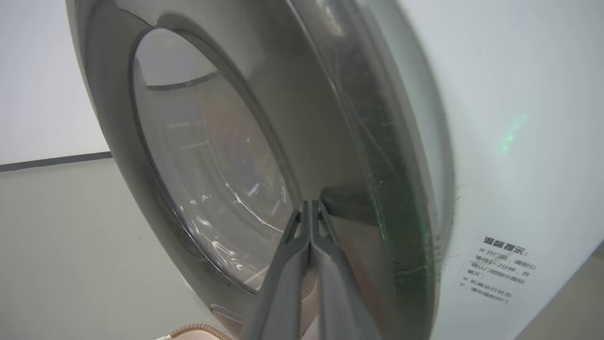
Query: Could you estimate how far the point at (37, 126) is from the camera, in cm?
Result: ~81.7cm.
